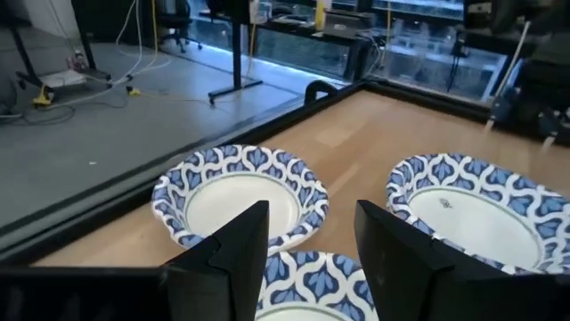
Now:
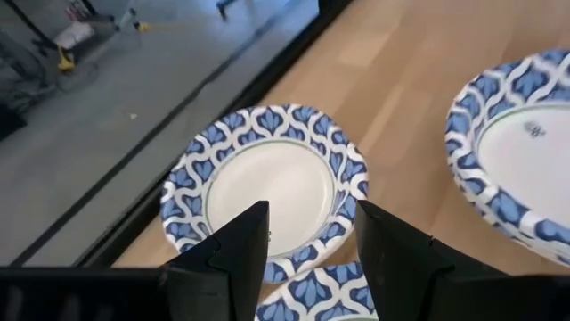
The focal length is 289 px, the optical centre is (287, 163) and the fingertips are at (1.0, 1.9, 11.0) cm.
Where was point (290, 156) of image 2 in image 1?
[267, 188]
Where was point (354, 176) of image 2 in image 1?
[318, 200]
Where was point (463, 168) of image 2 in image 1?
[396, 203]
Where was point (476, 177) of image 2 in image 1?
[405, 209]
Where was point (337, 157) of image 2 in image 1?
[306, 190]
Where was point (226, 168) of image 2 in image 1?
[210, 186]
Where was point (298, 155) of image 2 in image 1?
[273, 188]
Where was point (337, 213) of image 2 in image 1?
[303, 221]
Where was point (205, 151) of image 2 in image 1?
[199, 165]
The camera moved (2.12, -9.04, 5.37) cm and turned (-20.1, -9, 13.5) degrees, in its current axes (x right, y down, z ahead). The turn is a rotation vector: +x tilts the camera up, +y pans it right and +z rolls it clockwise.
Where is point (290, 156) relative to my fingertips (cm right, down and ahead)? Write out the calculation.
Same point in image 1: (267, 188)
Lens distortion: small
Corrected for the turn = (267, 188) rotated by (20.1, 9, -13.5) degrees = (307, 84)
Parallax in y = 84 - 156 = -72 px
Pixels from centre = 84 - 163 = -79 px
Depth = (focal length * move down - pixels from centre * move ahead) / parallax = (289 * (-9.04) - (-79) * 5.37) / (-72) = (-2612.56 - (-424.23)) / (-72) = -2188.33 / (-72) = 30.4 cm
Right of the camera = (x - centre x) * depth / focal length = (290 - 287) * 30.4 / 289 = 0.3 cm
Down from the camera = (y - centre y) * depth / focal length = (156 - 163) * 30.4 / 289 = -0.7 cm
From the fingertips = (right, down, depth) - fingertips = (0.3, -0.7, 30.4) - (1.0, 1.9, 11.0) = (-0.7, -2.6, 19.4) cm
Between the fingers? no
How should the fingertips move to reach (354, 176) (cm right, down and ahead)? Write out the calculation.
Same point in image 1: (318, 200)
Lens distortion: small
Corrected for the turn = (318, 200) rotated by (20.1, 9, -13.5) degrees = (362, 83)
Parallax in y = 83 - 176 = -93 px
Pixels from centre = 83 - 163 = -80 px
Depth = (focal length * move down - pixels from centre * move ahead) / parallax = (289 * (-9.04) - (-80) * 5.37) / (-93) = (-2612.56 - (-429.6)) / (-93) = -2182.96 / (-93) = 23.5 cm
Right of the camera = (x - centre x) * depth / focal length = (354 - 287) * 23.5 / 289 = 5.4 cm
Down from the camera = (y - centre y) * depth / focal length = (176 - 163) * 23.5 / 289 = 1.1 cm
From the fingertips = (right, down, depth) - fingertips = (5.4, 1.1, 23.5) - (1.0, 1.9, 11.0) = (4.4, -0.8, 12.5) cm
Between the fingers? no
